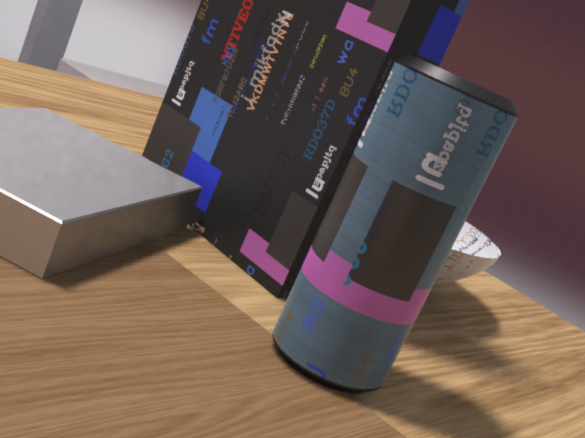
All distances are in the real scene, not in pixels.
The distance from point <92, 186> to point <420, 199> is 15.0 cm.
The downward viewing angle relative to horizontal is 14 degrees.
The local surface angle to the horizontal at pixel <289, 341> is 90 degrees.
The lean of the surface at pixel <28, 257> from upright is 0 degrees.
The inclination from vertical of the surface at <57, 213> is 88 degrees.
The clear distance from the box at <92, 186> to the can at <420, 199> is 8.1 cm.
